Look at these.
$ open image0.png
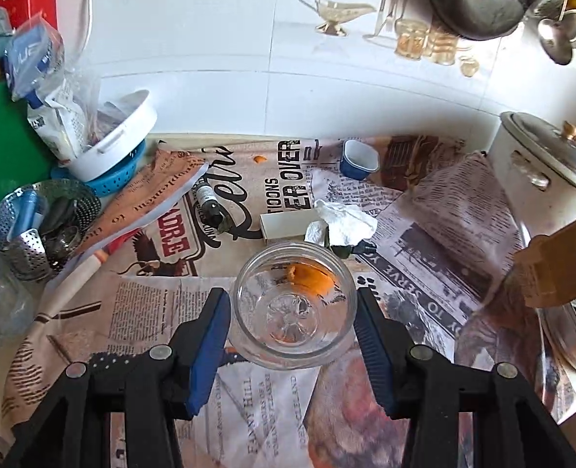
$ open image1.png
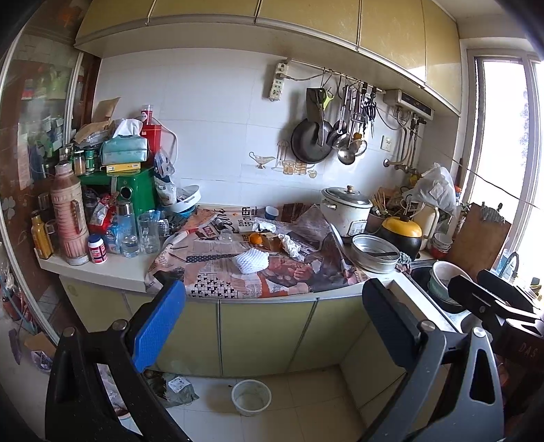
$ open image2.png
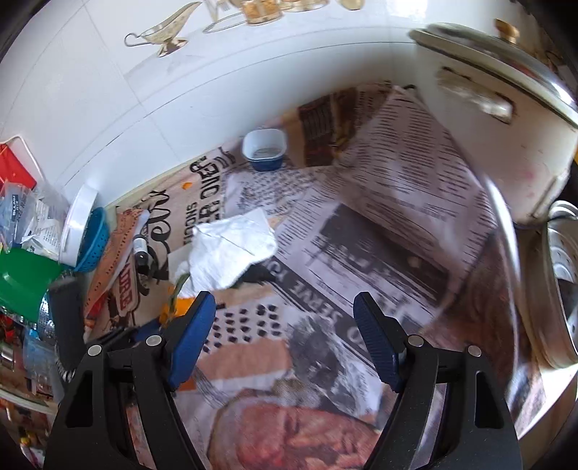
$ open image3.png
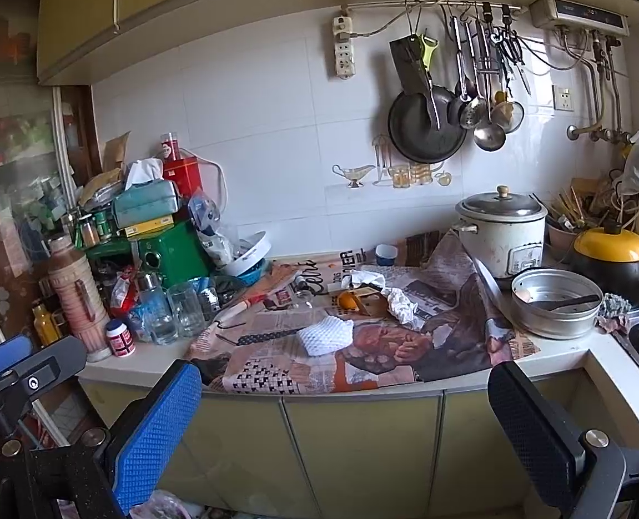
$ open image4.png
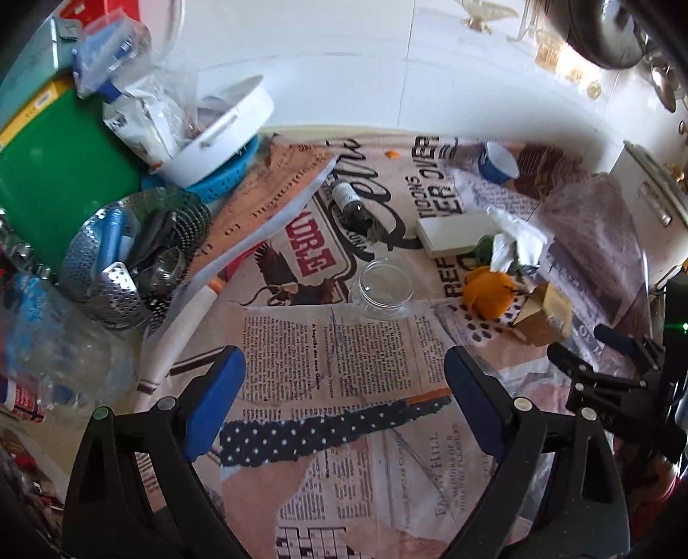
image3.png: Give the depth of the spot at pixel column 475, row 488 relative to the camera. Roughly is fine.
29 in.
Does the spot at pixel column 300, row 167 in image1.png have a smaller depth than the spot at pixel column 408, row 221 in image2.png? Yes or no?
No.
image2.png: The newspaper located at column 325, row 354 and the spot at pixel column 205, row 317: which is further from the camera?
The newspaper located at column 325, row 354.
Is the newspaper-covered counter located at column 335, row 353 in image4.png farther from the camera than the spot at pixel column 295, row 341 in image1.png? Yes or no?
No.
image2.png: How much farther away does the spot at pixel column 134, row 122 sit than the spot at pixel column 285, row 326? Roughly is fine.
3 in.
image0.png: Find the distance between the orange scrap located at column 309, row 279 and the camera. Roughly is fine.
6 in.
